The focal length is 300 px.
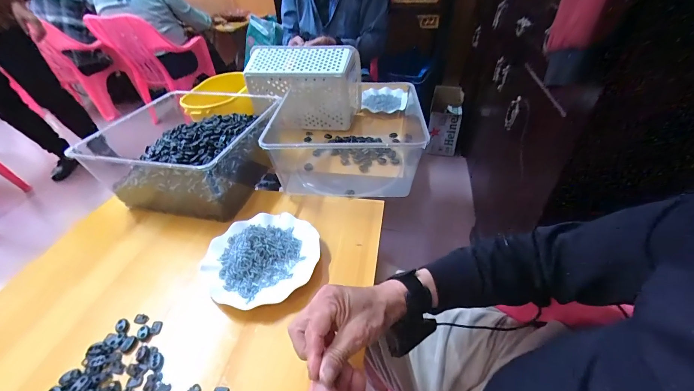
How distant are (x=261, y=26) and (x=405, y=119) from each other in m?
1.17

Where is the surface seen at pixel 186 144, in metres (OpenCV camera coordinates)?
(-0.327, -0.104, 0.605)

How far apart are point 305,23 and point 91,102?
1889 millimetres

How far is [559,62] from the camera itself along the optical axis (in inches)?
17.96

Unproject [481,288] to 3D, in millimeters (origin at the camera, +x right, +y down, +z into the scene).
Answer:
(176, 122, 390)

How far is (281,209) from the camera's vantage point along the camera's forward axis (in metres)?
0.63

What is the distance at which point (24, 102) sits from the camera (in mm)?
1414

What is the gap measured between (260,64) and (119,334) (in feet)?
2.11

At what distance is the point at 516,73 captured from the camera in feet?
3.38

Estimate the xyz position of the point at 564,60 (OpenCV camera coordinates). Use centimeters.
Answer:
(33.1, -20.5, 45.2)

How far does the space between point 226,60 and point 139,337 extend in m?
2.59

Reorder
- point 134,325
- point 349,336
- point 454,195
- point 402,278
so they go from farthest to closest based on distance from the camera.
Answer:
point 454,195
point 134,325
point 402,278
point 349,336

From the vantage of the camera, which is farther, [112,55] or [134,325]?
[112,55]

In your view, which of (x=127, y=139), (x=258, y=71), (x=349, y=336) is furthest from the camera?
(x=127, y=139)

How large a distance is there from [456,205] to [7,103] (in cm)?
221.8

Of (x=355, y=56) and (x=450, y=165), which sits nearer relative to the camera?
(x=355, y=56)

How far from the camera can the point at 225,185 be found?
1.822ft

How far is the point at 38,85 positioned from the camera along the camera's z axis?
139.1 cm

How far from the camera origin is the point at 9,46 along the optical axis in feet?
4.16

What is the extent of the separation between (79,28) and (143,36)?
1.971 feet

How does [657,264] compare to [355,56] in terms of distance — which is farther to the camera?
[355,56]

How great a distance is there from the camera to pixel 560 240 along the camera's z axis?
0.37 metres

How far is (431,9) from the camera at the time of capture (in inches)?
61.84
